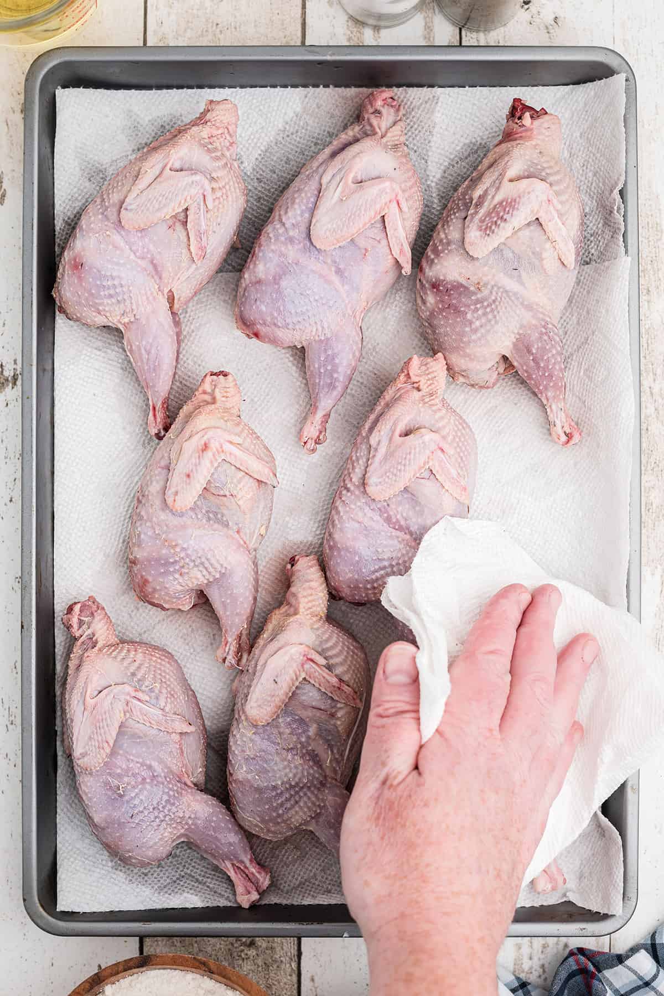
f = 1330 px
From the viewpoint of this photo, the plucked quail carcass at column 333, row 254 is 60.0 centimetres away.
From the viewpoint of this photo, the metal baking sheet at column 39, row 429 is 62.1 centimetres away.
A gripper closing on the plucked quail carcass at column 333, row 254 needs an opening of about 6.8 centimetres.
Measured across, the metal baking sheet at column 39, row 429 comes to 28.2 centimetres.
For the metal baking sheet at column 39, row 429 versus the plucked quail carcass at column 333, row 254, the larger object is the metal baking sheet.
